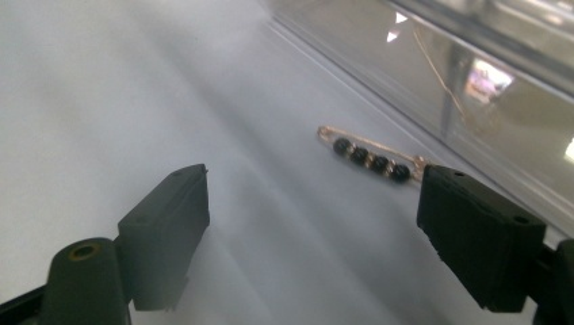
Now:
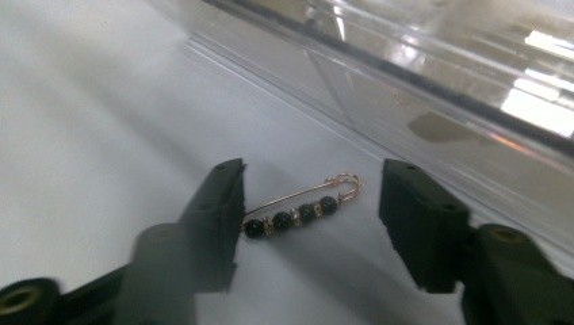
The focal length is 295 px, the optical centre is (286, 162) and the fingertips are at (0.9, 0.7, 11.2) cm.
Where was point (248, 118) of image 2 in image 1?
[325, 110]
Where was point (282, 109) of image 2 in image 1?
[362, 106]
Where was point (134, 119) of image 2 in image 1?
[209, 93]
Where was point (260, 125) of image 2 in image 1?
[336, 119]
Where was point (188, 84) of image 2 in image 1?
[267, 66]
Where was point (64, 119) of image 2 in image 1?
[144, 83]
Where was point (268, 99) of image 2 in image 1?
[349, 94]
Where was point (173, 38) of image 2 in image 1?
[256, 17]
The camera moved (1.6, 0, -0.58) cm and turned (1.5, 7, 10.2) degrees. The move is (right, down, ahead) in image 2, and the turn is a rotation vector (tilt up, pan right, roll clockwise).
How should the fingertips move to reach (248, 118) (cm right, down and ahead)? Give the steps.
Same point in image 1: (325, 110)
Lens distortion: small
Corrected for the turn = (325, 110) rotated by (-1.5, -7, -10.2) degrees = (280, 115)
Disparity in x = 280 - 248 = 32 px
Pixels from centre = 280 - 286 = -6 px
Depth = (focal length * move right - pixels from centre * move ahead) / disparity = (295 * 1.6 - (-6) * (-0.58)) / 32 = (472 - 3.48) / 32 = 468.52 / 32 = 14.6 cm
Right of the camera = (x - centre x) * depth / focal length = (248 - 286) * 14.6 / 295 = -1.9 cm
Down from the camera = (y - centre y) * depth / focal length = (118 - 162) * 14.6 / 295 = -2.2 cm
Offset = (right, down, depth) - fingertips = (-1.9, -2.2, 14.6) - (0.9, 0.7, 11.2) = (-2.8, -2.9, 3.4) cm
Between the fingers? no
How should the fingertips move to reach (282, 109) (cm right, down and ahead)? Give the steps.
Same point in image 1: (362, 106)
Lens distortion: small
Corrected for the turn = (362, 106) rotated by (-1.5, -7, -10.2) degrees = (314, 106)
Disparity in x = 314 - 282 = 32 px
Pixels from centre = 314 - 286 = 28 px
Depth = (focal length * move right - pixels from centre * move ahead) / disparity = (295 * 1.6 - 28 * (-0.58)) / 32 = (472 - (-16.24)) / 32 = 488.24 / 32 = 15.3 cm
Right of the camera = (x - centre x) * depth / focal length = (282 - 286) * 15.3 / 295 = -0.2 cm
Down from the camera = (y - centre y) * depth / focal length = (109 - 162) * 15.3 / 295 = -2.7 cm
Offset = (right, down, depth) - fingertips = (-0.2, -2.7, 15.3) - (0.9, 0.7, 11.2) = (-1.1, -3.4, 4.1) cm
Between the fingers? no
